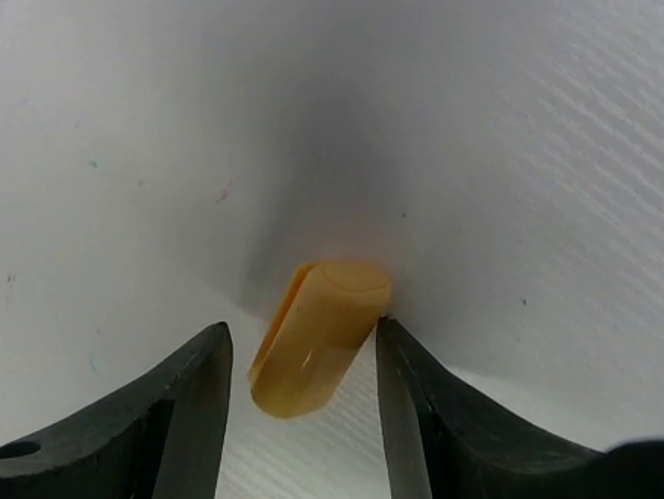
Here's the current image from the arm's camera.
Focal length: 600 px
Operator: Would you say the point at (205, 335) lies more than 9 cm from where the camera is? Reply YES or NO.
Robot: YES
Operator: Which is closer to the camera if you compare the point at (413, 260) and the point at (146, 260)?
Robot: the point at (413, 260)
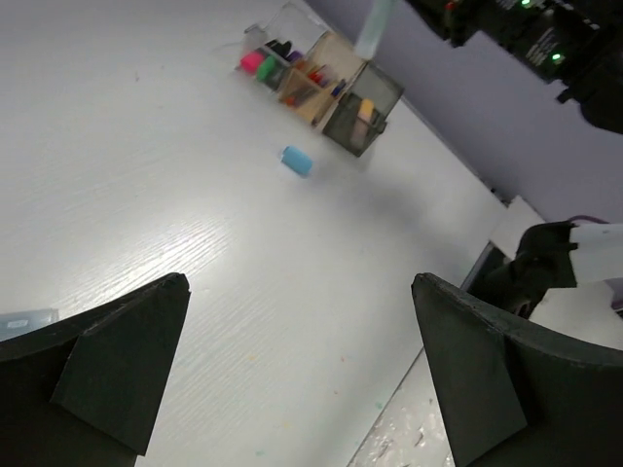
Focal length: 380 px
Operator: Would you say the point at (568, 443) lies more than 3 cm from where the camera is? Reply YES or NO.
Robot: YES
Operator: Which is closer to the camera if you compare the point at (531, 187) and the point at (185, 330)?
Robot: the point at (185, 330)
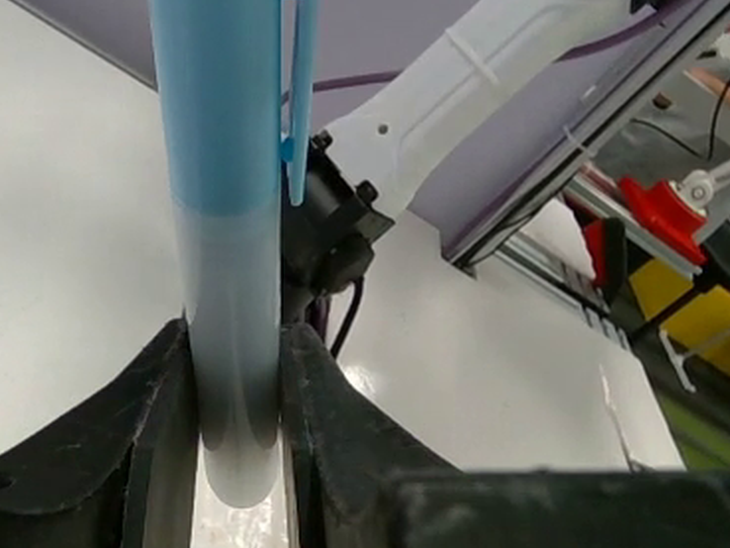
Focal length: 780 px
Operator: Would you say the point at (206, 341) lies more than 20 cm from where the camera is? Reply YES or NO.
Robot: NO
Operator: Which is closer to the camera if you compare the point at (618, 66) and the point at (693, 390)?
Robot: the point at (618, 66)
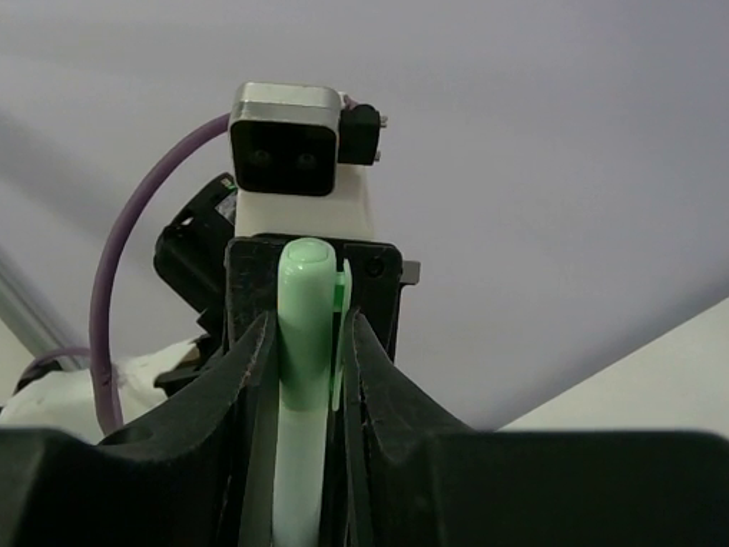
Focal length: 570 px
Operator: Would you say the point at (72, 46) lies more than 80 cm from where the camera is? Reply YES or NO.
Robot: NO
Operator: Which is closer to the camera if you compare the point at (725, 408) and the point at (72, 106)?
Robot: the point at (725, 408)
